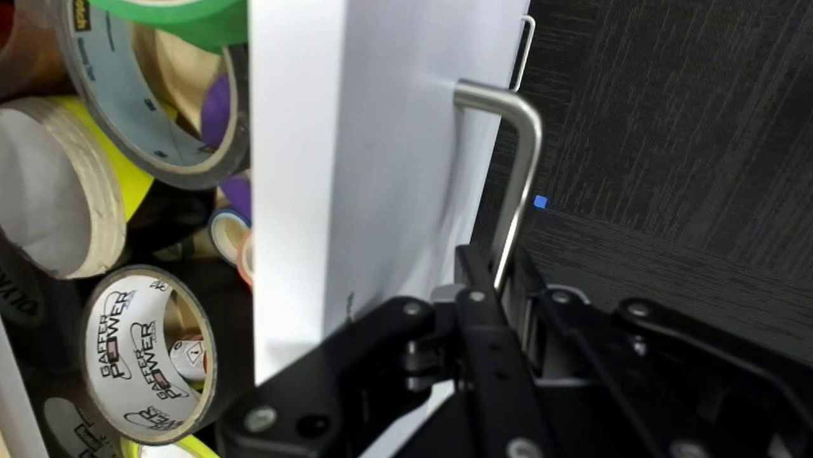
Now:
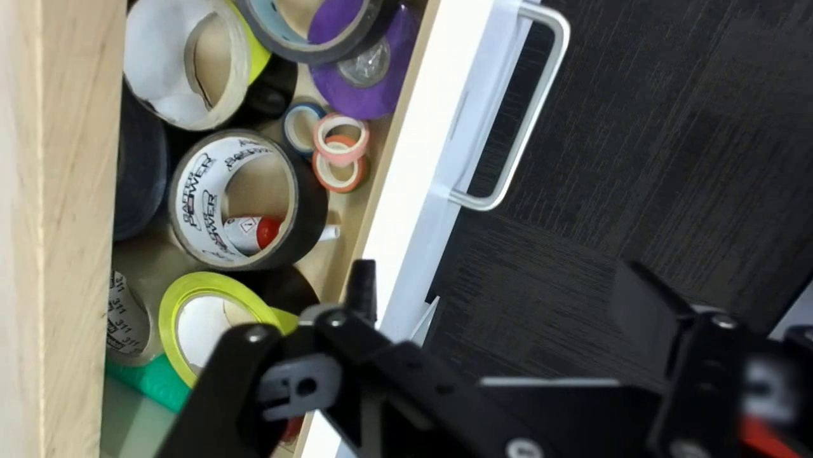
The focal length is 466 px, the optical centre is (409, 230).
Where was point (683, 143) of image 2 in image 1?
[781, 108]
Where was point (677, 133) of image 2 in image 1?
[772, 97]
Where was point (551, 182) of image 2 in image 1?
[615, 169]
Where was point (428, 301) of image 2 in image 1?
hidden
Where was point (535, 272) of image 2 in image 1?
[605, 270]
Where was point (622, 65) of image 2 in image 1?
[694, 22]
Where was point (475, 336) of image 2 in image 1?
hidden
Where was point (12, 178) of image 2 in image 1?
out of view
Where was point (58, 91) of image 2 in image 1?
out of view
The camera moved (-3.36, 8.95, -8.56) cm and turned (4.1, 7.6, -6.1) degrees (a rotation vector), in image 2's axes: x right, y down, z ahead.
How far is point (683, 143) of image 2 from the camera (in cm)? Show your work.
Match in image 1: (781, 108)
Lens distortion: small
Corrected for the turn = (781, 108) rotated by (-4.1, -7.6, 6.1) degrees = (693, 185)
Disparity in y = 185 - 143 = 42 px
Pixels from centre = 185 - 230 = -45 px
Depth = (focal length · move down - pixels from centre · move ahead) / disparity = (466 · 8.95 - (-45) · (-8.56)) / 42 = (4170.7 - 385.2) / 42 = 3785.5 / 42 = 90.1 cm
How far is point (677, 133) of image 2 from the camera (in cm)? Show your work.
Match in image 1: (772, 97)
Lens distortion: small
Corrected for the turn = (772, 97) rotated by (-4.1, -7.6, 6.1) degrees = (686, 174)
Disparity in y = 174 - 133 = 41 px
Pixels from centre = 174 - 230 = -56 px
Depth = (focal length · move down - pixels from centre · move ahead) / disparity = (466 · 8.95 - (-56) · (-8.56)) / 41 = (4170.7 - 479.36) / 41 = 3691.34 / 41 = 90.0 cm
